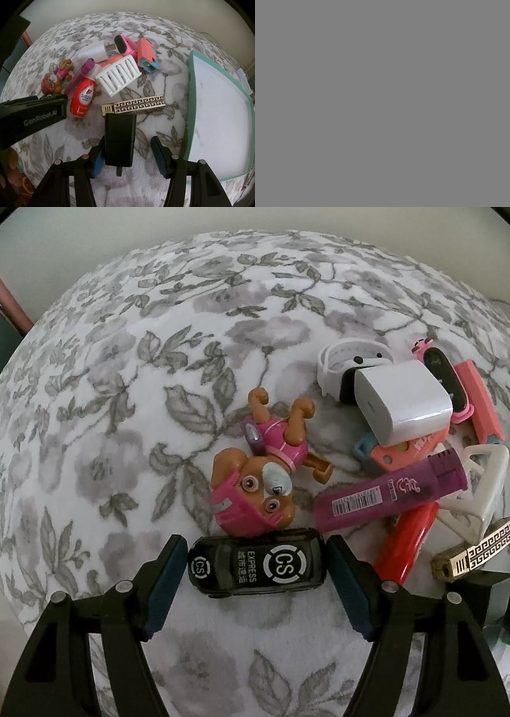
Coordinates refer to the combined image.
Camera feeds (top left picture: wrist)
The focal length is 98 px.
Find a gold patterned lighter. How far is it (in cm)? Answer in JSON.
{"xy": [134, 106], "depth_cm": 11.5}
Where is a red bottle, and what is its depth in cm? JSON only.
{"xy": [83, 97], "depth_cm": 11.5}
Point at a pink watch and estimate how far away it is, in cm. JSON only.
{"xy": [124, 45], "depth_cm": 12.9}
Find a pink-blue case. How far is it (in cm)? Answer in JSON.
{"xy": [147, 55], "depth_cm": 12.6}
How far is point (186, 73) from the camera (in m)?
0.15
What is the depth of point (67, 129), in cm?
12.5
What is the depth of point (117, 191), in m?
0.10
